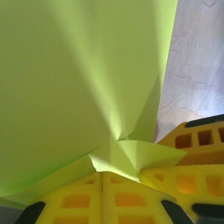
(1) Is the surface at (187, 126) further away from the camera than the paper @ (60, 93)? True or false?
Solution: true
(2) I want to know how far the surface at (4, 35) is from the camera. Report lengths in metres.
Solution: ~0.046 m
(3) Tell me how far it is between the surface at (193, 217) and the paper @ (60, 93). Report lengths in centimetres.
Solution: ~7.7 cm
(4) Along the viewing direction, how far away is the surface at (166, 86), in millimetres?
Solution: ~122 mm
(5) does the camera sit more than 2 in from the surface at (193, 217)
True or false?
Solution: true
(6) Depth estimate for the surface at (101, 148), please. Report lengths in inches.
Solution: ~3.5 in
